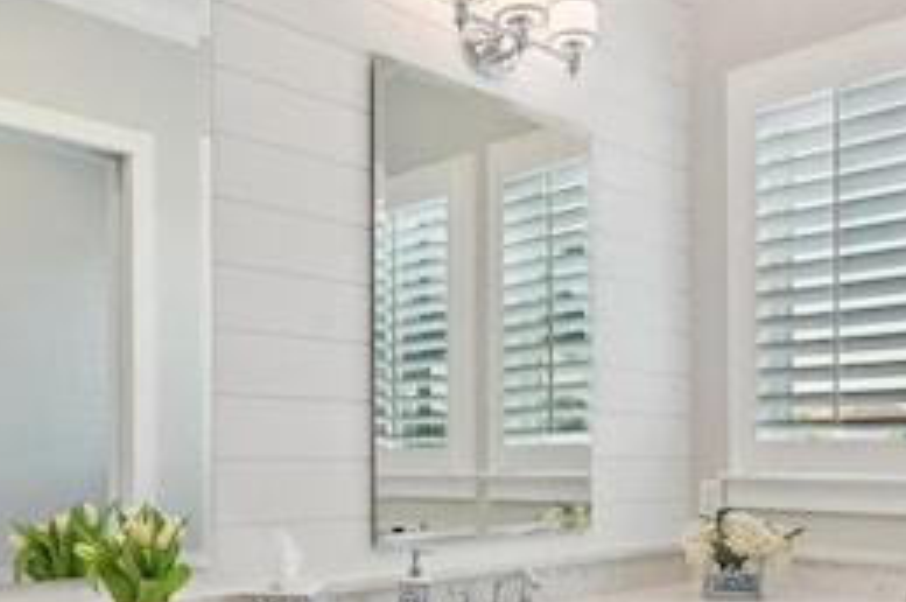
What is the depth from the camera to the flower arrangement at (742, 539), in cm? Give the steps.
Edges: (684, 533), (800, 536)
Actual size parallel to the image plane ≈ 33.9 cm
Apparent size = √((800 − 684)² + (536 − 533)²) = 116 px
Focal length ≈ 1110 px
Depth = focal length × actual size ÷ apparent size = 1110 × 33.9 ÷ 116 = 324.4 cm
